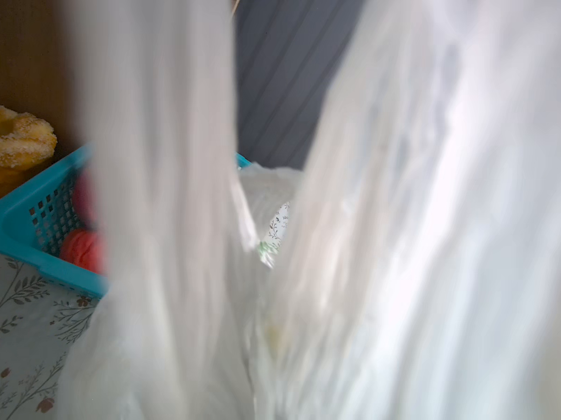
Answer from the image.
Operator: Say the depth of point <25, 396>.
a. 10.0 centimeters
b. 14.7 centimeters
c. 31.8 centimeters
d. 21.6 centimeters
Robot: d.
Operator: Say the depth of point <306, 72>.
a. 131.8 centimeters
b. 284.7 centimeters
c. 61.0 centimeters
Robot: c.
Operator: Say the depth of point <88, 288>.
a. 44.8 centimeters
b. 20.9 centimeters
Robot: b.
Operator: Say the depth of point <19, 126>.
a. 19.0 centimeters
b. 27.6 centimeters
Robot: b.
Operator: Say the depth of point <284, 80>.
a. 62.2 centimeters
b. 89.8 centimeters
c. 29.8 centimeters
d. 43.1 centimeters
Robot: a.
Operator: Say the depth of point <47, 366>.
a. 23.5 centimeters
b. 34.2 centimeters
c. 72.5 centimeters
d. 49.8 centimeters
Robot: a.
